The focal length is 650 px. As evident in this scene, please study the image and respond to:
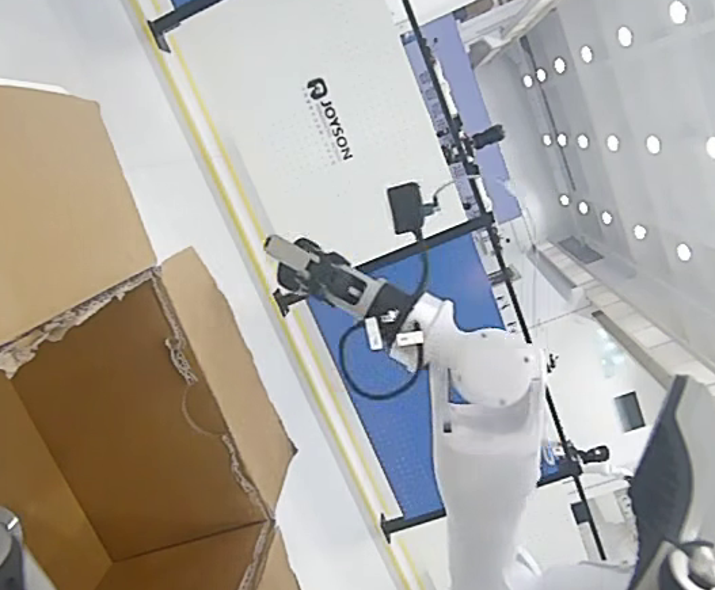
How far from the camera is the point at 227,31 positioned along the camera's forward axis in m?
3.039

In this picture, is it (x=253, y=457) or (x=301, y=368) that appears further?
(x=301, y=368)

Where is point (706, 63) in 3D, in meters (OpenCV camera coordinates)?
(3.409, -2.268, 6.481)

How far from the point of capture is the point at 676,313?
24.993 feet

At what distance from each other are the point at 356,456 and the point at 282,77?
76.74 inches

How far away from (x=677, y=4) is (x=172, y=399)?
24.666 ft

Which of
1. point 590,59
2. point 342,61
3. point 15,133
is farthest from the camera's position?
point 590,59

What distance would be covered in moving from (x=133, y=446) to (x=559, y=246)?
808.8 centimetres

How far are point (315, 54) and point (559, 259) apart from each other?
17.949 ft

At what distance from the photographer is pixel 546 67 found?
7.866 metres

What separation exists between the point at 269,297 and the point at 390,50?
129.4 cm

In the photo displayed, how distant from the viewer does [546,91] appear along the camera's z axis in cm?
785.3

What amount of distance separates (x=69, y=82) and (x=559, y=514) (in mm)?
3272

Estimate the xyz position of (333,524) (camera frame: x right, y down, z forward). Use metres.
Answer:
(-0.116, 1.089, 3.011)

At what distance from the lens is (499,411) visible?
60.8 centimetres

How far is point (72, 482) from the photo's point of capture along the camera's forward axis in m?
0.526

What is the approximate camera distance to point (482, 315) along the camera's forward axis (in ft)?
10.461

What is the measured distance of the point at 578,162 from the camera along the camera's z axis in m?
7.968

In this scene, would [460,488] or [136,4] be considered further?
[136,4]

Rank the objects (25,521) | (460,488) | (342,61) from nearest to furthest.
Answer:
(25,521)
(460,488)
(342,61)

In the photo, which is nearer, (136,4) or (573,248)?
(136,4)

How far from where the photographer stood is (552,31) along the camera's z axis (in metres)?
7.955

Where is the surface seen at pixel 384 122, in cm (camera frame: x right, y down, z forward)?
(12.2, -77.2, 301.6)
